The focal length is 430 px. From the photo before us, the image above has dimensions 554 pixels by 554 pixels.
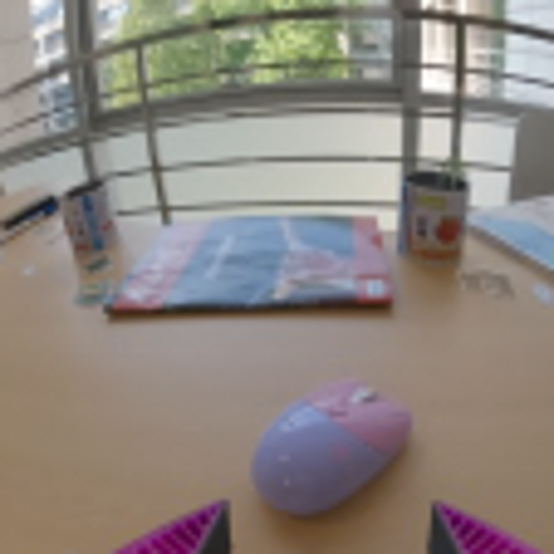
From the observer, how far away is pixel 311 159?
5.716ft

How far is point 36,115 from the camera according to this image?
1934 mm

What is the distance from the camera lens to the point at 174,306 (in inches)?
15.56

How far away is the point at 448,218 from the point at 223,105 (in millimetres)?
1572

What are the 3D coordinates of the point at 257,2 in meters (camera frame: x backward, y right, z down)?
(-1.469, -0.116, -1.128)

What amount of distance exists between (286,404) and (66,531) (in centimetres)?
17.2

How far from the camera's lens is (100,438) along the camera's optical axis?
0.884 feet

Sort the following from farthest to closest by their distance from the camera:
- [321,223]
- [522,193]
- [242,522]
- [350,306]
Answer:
[522,193], [321,223], [350,306], [242,522]

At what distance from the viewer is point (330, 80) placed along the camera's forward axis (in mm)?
1621

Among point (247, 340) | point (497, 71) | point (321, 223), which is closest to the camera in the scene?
point (247, 340)

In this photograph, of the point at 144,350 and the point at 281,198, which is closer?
the point at 144,350

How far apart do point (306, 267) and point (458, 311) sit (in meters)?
0.154

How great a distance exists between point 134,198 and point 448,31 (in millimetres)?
1603

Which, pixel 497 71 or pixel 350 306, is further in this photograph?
pixel 497 71

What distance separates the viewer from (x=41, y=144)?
6.656 ft

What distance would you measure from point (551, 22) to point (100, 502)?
196.2 cm

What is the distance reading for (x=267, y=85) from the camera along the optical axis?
5.484 feet

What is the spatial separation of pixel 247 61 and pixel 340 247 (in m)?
1.462

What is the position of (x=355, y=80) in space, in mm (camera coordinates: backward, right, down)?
(-1601, 290, -813)

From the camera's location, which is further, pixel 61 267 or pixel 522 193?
pixel 522 193

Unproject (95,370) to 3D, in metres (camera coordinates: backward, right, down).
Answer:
(-0.335, -0.155, 0.072)

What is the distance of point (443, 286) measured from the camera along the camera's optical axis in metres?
0.388

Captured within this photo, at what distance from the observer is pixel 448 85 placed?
4.917 ft
